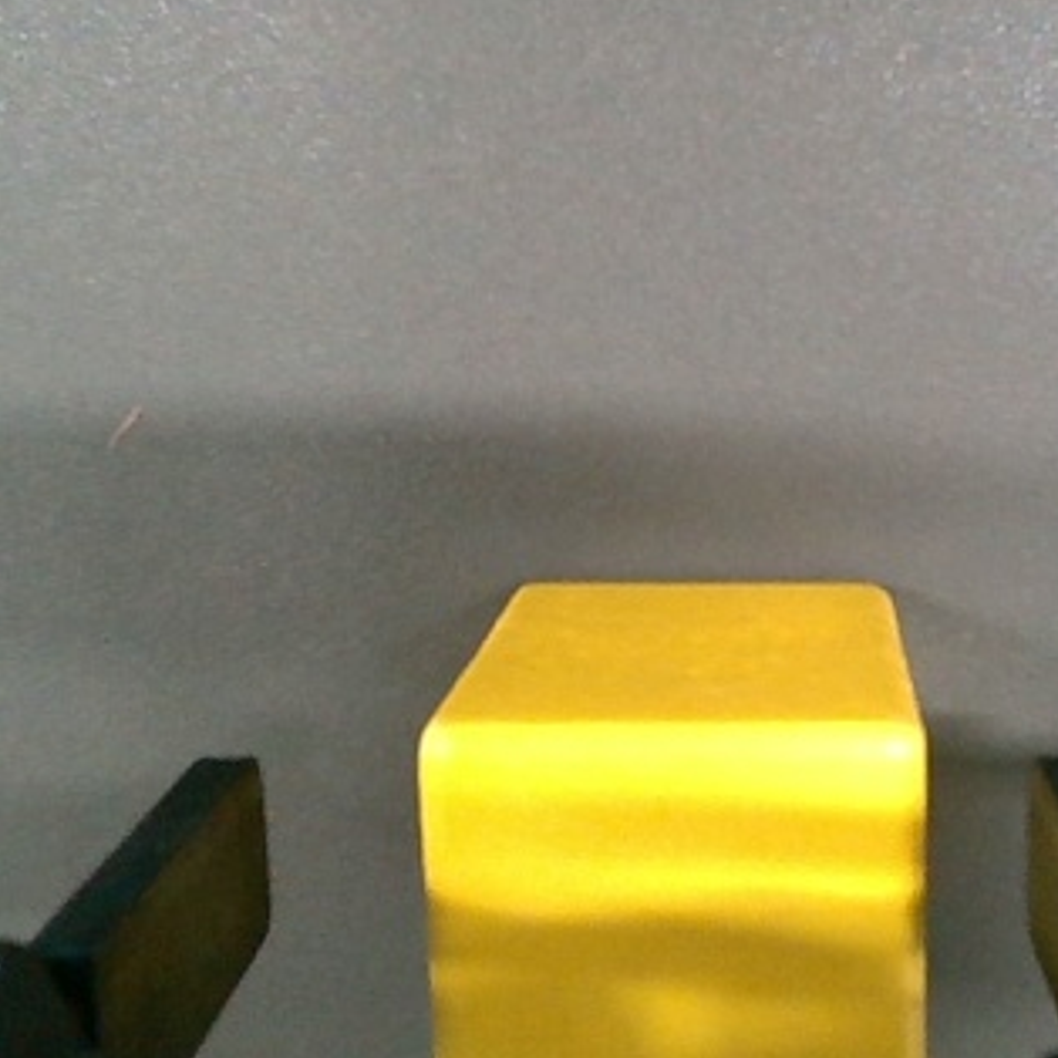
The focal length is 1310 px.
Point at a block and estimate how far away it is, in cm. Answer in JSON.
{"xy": [672, 860], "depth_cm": 11.5}
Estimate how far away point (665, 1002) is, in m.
0.116
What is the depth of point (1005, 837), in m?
0.174
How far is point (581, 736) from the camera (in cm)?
11.5
